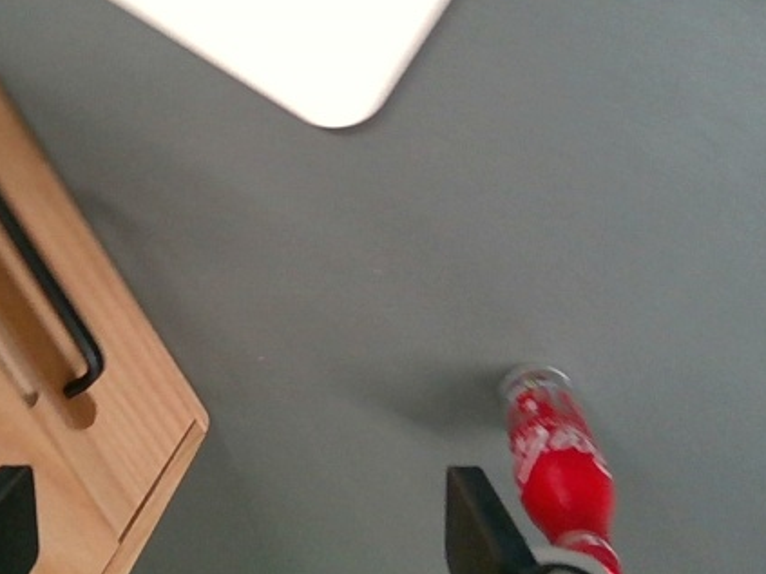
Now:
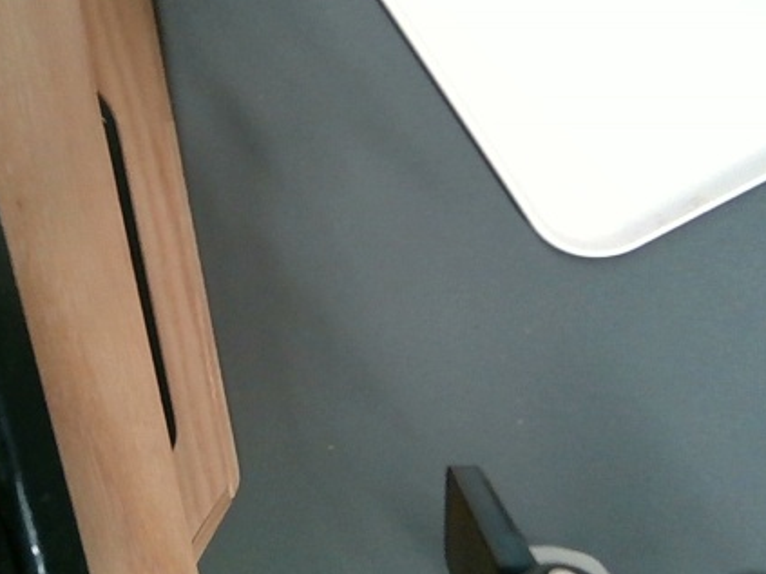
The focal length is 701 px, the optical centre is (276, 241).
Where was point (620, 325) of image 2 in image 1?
[403, 164]
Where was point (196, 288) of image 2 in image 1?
[109, 275]
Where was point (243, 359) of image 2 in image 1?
[169, 317]
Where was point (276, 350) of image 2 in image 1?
[188, 299]
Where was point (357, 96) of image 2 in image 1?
[157, 87]
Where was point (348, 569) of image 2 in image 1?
[319, 451]
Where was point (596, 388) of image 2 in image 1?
[413, 218]
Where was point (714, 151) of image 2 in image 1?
[395, 16]
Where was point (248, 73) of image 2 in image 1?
[80, 104]
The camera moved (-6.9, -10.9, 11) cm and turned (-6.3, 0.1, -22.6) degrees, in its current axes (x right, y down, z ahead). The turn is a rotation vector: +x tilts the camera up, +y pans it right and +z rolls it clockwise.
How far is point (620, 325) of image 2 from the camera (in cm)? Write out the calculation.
Match in image 1: (403, 164)
Lens distortion: small
With the camera's turn undone = (403, 164) rotated by (6.3, -0.1, 22.6) degrees = (439, 143)
Disparity in y = 143 - 325 = -182 px
Pixels from centre = 143 - 241 = -98 px
Depth = (focal length * move down - pixels from centre * move ahead) / disparity = (701 * (-10.9) - (-98) * 11) / (-182) = (-7640.9 - (-1078)) / (-182) = -6562.9 / (-182) = 36.1 cm
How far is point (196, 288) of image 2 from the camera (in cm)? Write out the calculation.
Match in image 1: (109, 275)
Lens distortion: small
With the camera's turn undone = (109, 275) rotated by (6.3, -0.1, 22.6) degrees = (122, 132)
Disparity in y = 132 - 288 = -156 px
Pixels from centre = 132 - 241 = -109 px
Depth = (focal length * move down - pixels from centre * move ahead) / disparity = (701 * (-10.9) - (-109) * 11) / (-156) = (-7640.9 - (-1199)) / (-156) = -6441.9 / (-156) = 41.3 cm
